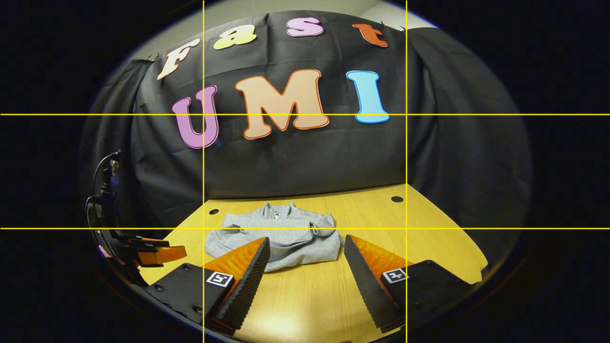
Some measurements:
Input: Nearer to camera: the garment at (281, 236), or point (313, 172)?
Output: the garment at (281, 236)
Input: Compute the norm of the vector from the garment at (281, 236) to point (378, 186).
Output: 50.2 centimeters
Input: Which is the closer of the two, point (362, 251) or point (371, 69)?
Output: point (362, 251)
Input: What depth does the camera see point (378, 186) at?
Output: 66.4 centimeters
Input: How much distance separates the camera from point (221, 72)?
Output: 47.1 centimeters
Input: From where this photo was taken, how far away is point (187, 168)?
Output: 60.3 centimeters
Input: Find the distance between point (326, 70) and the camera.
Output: 52.6 centimeters
